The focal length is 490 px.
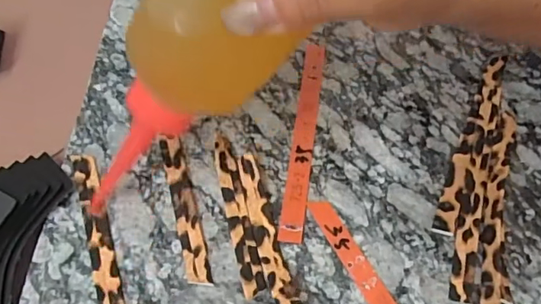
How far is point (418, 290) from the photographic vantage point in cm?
23.6

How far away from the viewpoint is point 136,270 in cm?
23.9

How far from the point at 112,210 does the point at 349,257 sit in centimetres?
12.1

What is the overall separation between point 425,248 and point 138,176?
0.504ft

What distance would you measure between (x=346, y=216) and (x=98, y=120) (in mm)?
147

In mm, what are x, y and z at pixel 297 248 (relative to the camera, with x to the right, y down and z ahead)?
(14, 48, 246)

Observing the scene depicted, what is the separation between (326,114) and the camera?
28.6 centimetres

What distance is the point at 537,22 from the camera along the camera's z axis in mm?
237

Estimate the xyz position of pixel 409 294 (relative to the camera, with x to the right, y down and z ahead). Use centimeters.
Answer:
(6.8, 7.0, 23.6)

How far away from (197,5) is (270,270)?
0.127m

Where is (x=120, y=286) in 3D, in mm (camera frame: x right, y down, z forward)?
(-69, 62, 234)

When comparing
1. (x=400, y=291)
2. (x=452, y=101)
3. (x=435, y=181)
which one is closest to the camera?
(x=400, y=291)

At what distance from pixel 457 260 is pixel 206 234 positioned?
126 millimetres

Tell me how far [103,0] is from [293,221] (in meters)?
0.218

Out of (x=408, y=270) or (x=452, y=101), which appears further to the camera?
(x=452, y=101)

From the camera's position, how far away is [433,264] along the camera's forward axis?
0.798 ft

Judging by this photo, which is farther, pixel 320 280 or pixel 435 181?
pixel 435 181

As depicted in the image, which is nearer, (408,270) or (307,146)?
(408,270)

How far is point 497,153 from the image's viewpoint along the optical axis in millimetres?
268

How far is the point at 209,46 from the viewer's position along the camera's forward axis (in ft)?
0.598

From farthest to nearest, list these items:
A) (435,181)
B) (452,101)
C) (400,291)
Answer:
(452,101), (435,181), (400,291)

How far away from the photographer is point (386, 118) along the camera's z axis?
0.287m

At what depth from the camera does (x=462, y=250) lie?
24.1 centimetres
